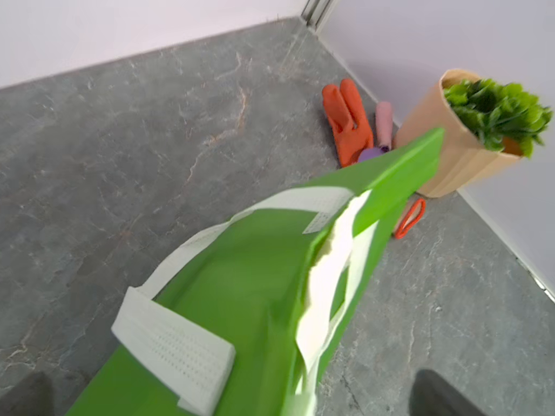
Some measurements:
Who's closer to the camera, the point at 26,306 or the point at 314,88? The point at 26,306
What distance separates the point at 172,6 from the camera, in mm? 453 millimetres
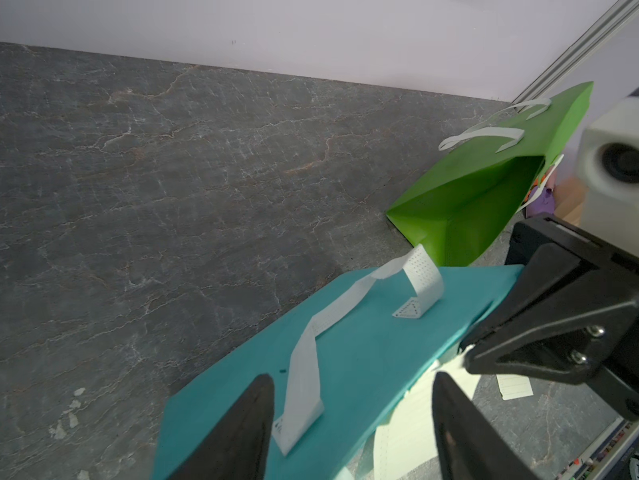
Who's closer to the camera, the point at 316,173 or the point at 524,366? The point at 524,366
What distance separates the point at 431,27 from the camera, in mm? 486 millimetres
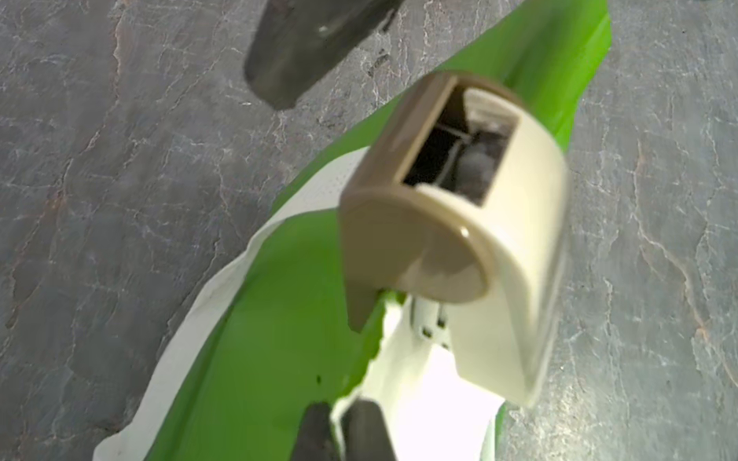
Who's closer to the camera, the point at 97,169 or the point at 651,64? The point at 97,169
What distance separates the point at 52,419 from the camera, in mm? 279 millimetres
